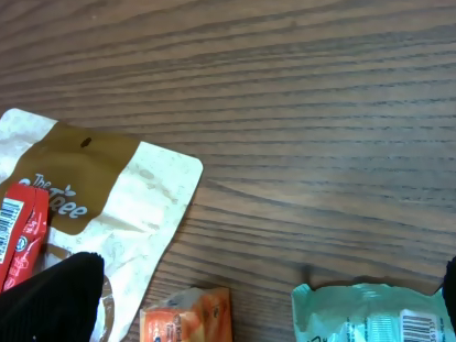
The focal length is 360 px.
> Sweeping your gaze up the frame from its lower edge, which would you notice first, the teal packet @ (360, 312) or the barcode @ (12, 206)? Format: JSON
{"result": "the teal packet"}
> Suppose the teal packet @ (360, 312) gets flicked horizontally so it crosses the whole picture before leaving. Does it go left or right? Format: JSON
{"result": "left"}
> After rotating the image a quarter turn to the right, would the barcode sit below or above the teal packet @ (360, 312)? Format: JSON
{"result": "above"}
